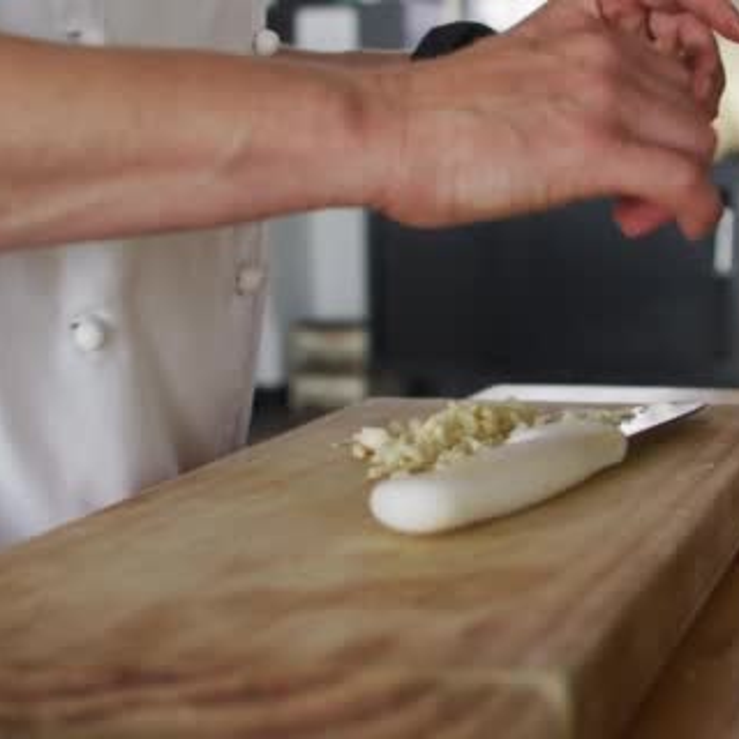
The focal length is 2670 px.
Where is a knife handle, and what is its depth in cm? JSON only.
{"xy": [499, 479], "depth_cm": 116.4}
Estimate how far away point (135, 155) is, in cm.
107.0
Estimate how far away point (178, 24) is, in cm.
134.3
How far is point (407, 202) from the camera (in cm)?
109.8
